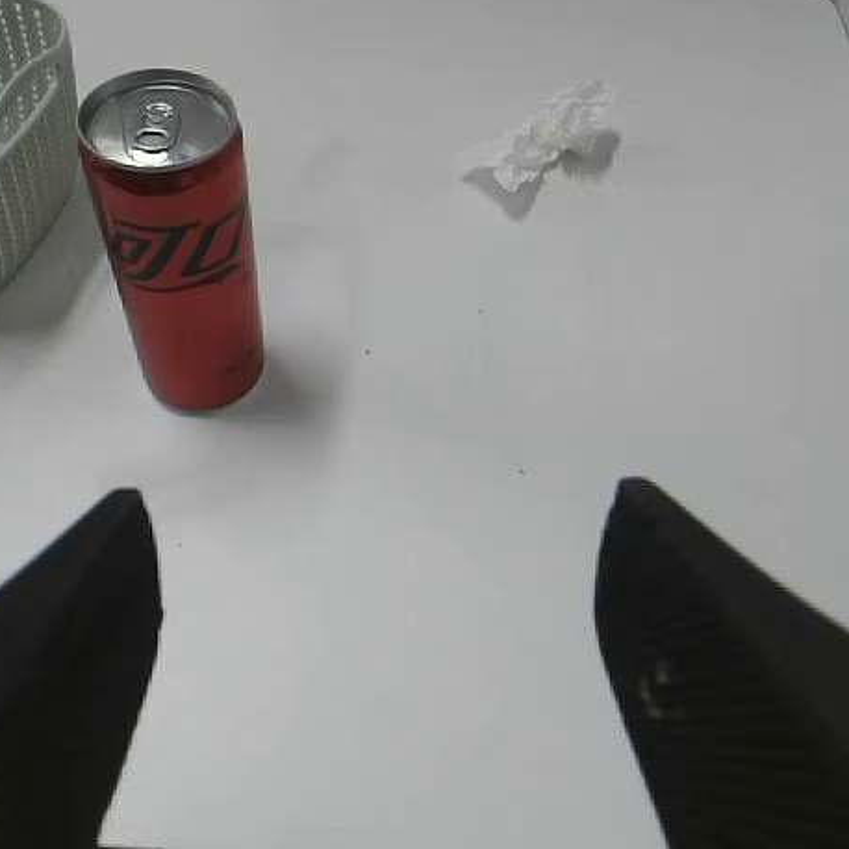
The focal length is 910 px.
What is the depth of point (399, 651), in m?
0.336
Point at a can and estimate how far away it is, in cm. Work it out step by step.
Pixel: (160, 130)
Endpoints: (107, 246), (251, 232)
Size in pixels = √((251 − 107)² + (246 − 232)²) = 145 px
True size ≈ 5.1 cm
Distance = focal length × true size ÷ size in pixels = 910 × 5.1 ÷ 145 = 32.0 cm
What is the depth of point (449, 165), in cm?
50.3
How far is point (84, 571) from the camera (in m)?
0.095
